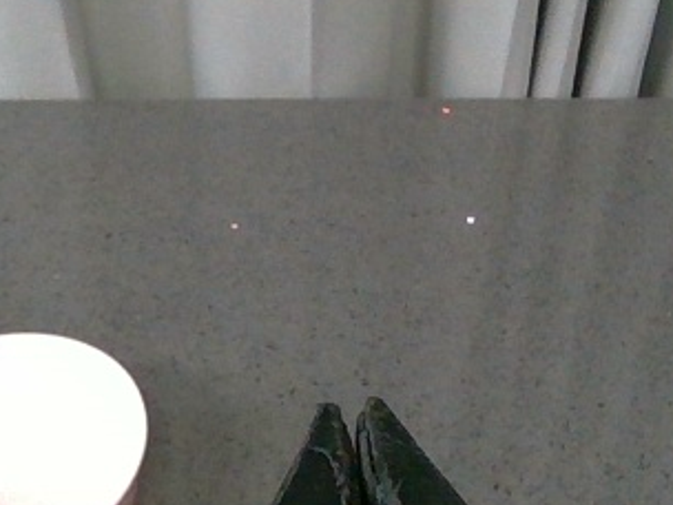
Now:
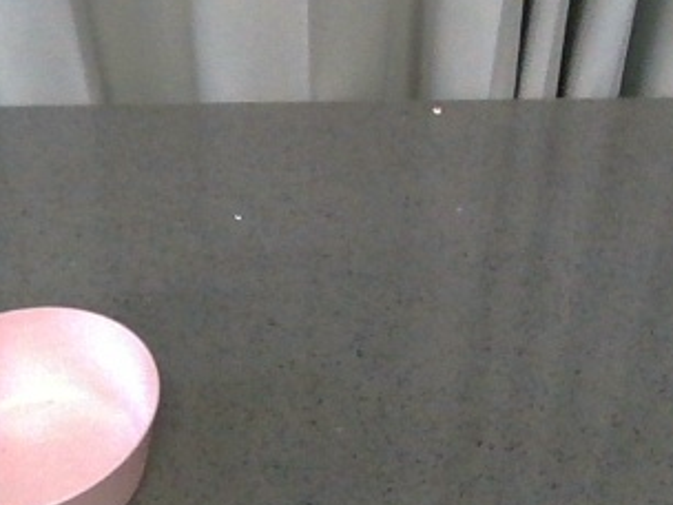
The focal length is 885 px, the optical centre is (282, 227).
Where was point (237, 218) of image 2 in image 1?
[234, 226]
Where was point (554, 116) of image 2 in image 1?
[570, 117]
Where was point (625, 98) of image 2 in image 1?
[645, 98]
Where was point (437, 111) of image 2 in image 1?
[446, 111]
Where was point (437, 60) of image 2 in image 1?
[447, 57]
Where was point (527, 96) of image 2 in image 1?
[542, 93]
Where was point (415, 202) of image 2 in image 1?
[423, 211]
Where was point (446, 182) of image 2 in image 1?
[456, 189]
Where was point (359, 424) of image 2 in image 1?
hidden
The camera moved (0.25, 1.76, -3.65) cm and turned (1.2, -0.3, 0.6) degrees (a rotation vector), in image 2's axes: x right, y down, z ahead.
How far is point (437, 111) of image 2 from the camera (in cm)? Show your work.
Same point in image 1: (446, 111)
Lens distortion: small
With the camera's turn undone = (446, 111) rotated by (-1.2, 0.3, -0.6) degrees = (449, 128)
Disparity in y = 128 − 111 = 17 px
Pixels from centre = 128 − 227 = -99 px
Depth = (focal length × move down − pixels from centre × move ahead) / disparity = (885 × 1.76 − (-99) × (-3.65)) / 17 = (1557.6 − 361.35) / 17 = 1196.25 / 17 = 70.4 cm
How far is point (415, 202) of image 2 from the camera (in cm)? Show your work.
Same point in image 1: (423, 211)
Lens distortion: small
With the camera's turn undone = (423, 211) rotated by (-1.2, 0.3, -0.6) degrees = (428, 228)
Disparity in y = 228 − 202 = 26 px
Pixels from centre = 228 − 227 = 1 px
Depth = (focal length × move down − pixels from centre × move ahead) / disparity = (885 × 1.76 − 1 × (-3.65)) / 26 = (1557.6 − (-3.65)) / 26 = 1561.25 / 26 = 60.0 cm
